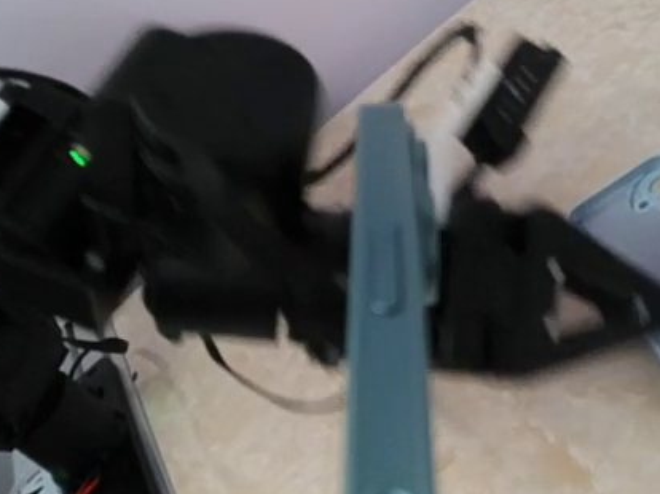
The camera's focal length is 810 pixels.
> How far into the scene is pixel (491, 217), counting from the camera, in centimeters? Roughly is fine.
28 centimeters.
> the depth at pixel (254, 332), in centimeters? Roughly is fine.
30 centimeters.
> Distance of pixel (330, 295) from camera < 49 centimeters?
Yes.
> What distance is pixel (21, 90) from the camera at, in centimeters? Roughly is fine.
32 centimeters.
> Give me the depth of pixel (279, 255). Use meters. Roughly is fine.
0.27 meters.
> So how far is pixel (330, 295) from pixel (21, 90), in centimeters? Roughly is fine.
15 centimeters.
